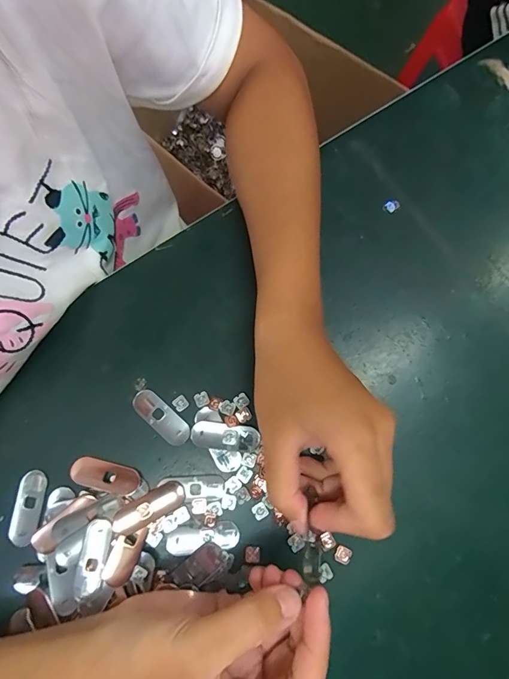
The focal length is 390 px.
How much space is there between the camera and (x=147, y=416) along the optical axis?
290 mm

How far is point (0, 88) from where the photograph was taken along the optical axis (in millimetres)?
205

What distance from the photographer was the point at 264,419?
221 millimetres

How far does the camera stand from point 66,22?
224 mm

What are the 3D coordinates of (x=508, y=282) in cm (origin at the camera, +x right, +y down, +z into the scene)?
(20.5, -4.6, 31.5)

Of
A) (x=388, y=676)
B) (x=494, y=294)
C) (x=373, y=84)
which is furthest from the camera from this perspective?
(x=373, y=84)

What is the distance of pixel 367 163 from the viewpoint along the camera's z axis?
33.4cm

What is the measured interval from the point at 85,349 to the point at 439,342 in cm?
27.1

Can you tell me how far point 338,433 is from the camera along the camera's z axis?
0.636 ft

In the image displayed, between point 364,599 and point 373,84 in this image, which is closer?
point 364,599

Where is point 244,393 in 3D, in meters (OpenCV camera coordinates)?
(-0.007, 0.040, 0.291)

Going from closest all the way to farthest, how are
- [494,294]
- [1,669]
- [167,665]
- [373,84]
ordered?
[167,665] → [1,669] → [494,294] → [373,84]

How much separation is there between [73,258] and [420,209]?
0.280 m

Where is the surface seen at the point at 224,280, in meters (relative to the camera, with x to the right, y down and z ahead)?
(-0.024, -0.048, 0.317)

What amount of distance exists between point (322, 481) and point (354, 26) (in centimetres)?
166.9

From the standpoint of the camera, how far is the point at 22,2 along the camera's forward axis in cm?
20.5

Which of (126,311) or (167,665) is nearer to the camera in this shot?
(167,665)

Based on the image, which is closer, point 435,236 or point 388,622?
point 388,622

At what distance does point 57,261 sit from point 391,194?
0.888 ft

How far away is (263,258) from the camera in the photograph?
0.247 metres

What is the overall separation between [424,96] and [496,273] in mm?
174

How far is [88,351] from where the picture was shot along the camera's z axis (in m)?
0.298

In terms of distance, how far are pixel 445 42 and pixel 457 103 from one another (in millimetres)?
625
